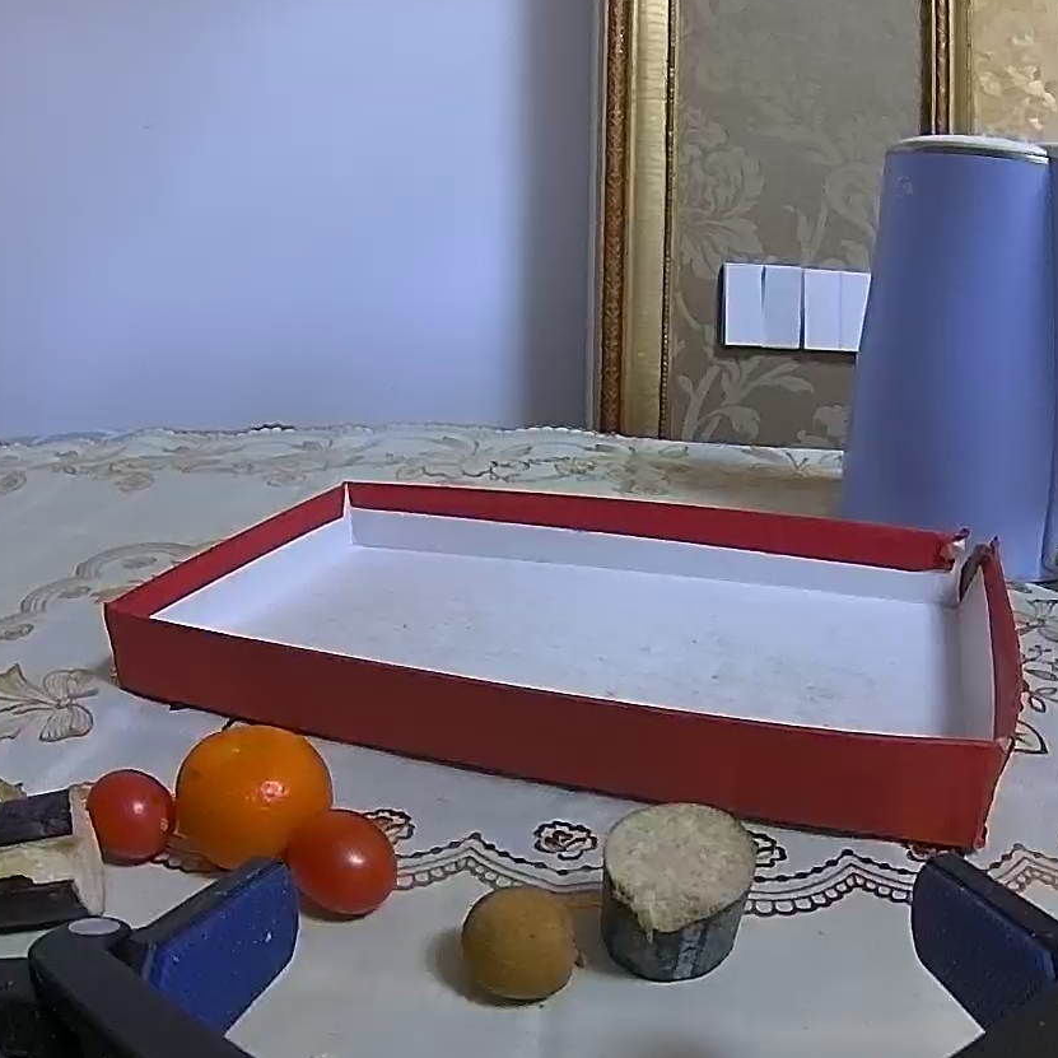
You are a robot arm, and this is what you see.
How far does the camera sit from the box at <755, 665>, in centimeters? 36.3 centimeters
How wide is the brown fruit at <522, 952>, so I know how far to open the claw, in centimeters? 2.5 centimeters
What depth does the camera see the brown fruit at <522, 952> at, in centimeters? 19.8 centimeters
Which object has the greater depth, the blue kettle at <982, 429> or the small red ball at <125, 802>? the blue kettle
